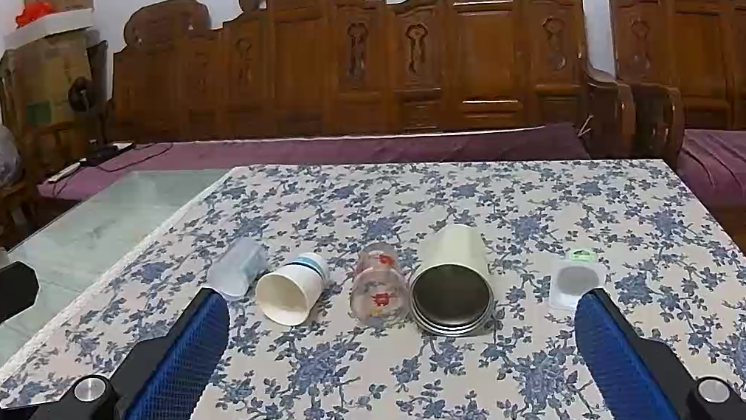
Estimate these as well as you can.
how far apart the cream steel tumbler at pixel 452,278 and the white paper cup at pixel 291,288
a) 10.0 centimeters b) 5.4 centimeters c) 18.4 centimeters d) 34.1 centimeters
c
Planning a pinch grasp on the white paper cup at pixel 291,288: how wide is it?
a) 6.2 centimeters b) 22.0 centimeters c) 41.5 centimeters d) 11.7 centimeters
a
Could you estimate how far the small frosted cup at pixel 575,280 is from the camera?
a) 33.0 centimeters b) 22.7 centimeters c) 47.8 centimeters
c
